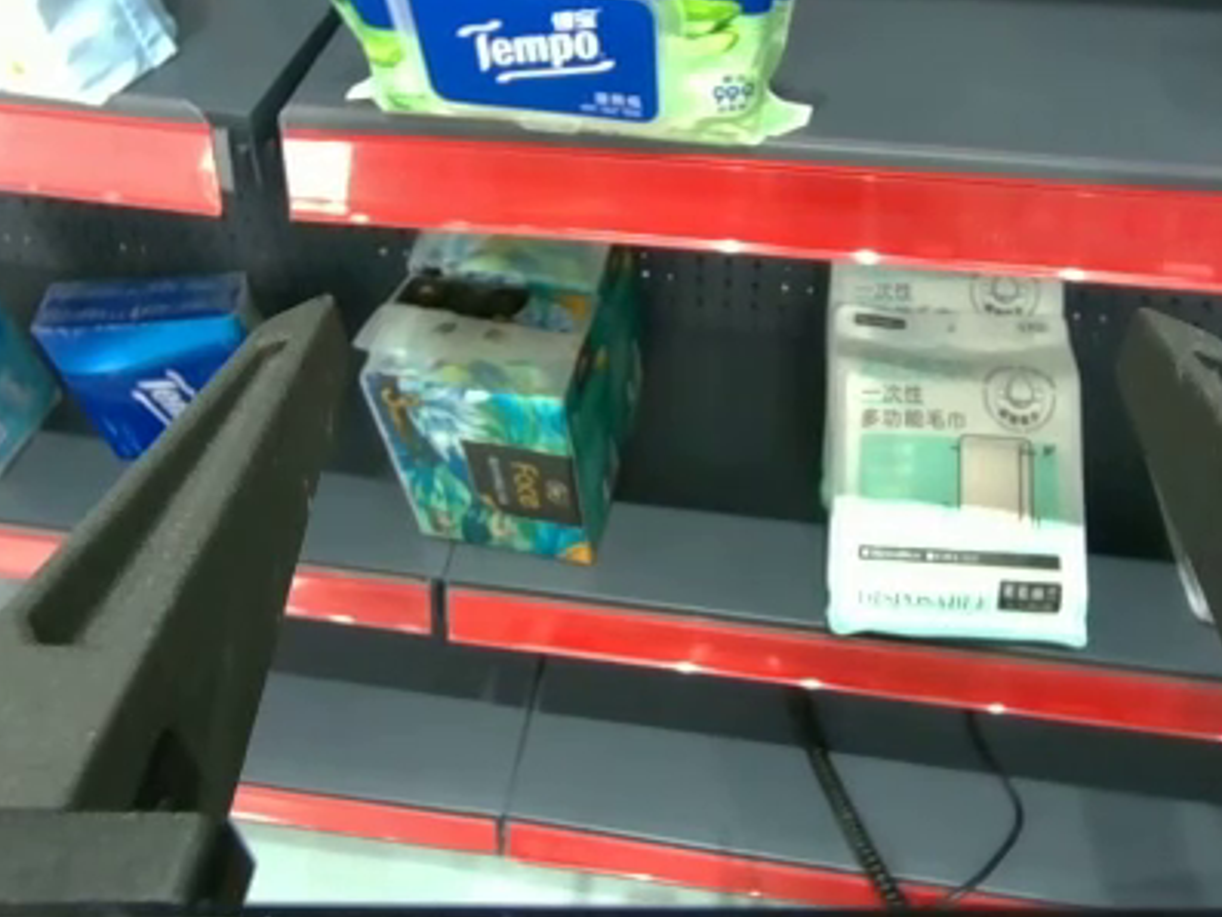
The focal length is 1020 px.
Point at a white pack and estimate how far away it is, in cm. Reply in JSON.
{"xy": [955, 386], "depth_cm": 69.3}
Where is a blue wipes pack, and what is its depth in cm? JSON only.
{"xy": [143, 336], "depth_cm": 68.0}
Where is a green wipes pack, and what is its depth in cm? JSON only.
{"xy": [564, 4], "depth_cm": 35.4}
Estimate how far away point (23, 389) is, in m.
0.757
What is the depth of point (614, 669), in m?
0.999
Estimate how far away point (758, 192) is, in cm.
40.6
